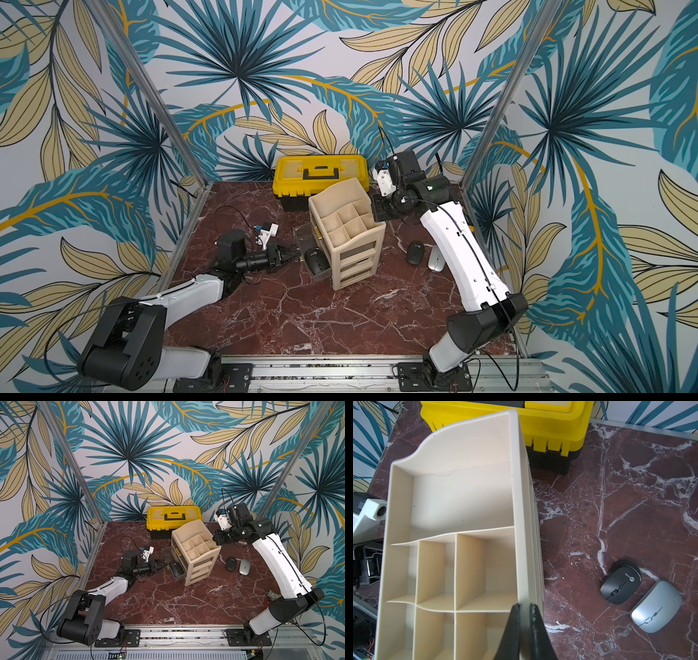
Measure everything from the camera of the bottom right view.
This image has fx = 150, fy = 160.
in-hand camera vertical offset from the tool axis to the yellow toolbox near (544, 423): up 12.7 cm
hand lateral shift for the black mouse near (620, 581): right 21.5 cm
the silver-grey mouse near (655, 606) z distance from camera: 31.2 cm
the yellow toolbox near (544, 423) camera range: 25.0 cm
